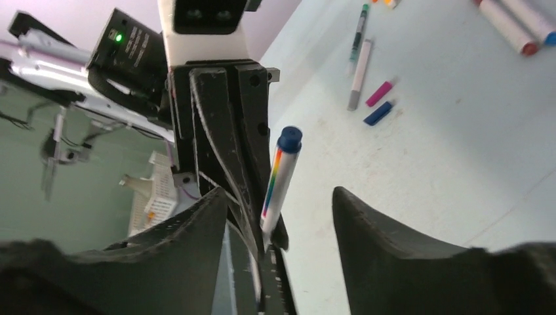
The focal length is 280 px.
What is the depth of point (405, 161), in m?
0.33
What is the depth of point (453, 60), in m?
0.33
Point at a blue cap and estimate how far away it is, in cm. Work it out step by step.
Pixel: (288, 144)
Endpoints: (286, 151), (297, 127)
Size in the image = sqrt((297 - 286)^2 + (151 - 127)^2) = 26 px
True size ≈ 1.1 cm
Distance from the camera = focal length * true size / size in the image = 280 * 1.1 / 26 = 11.8 cm
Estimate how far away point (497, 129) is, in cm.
26.7
